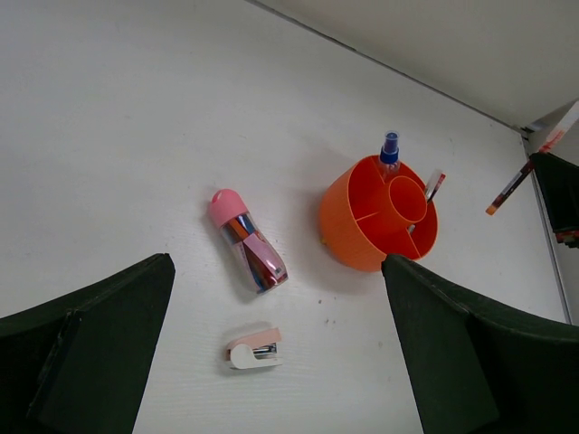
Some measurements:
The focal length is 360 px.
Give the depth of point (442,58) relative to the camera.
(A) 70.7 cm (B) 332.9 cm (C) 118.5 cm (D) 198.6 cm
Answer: (A)
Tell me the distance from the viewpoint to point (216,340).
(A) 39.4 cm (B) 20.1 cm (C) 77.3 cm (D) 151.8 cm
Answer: (A)
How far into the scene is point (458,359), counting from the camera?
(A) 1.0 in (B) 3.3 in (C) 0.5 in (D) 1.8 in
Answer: (B)
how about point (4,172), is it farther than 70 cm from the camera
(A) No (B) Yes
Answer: (A)
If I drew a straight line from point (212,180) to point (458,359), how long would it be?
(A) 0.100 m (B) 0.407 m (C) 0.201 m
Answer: (B)
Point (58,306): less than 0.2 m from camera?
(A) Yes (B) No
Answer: (A)
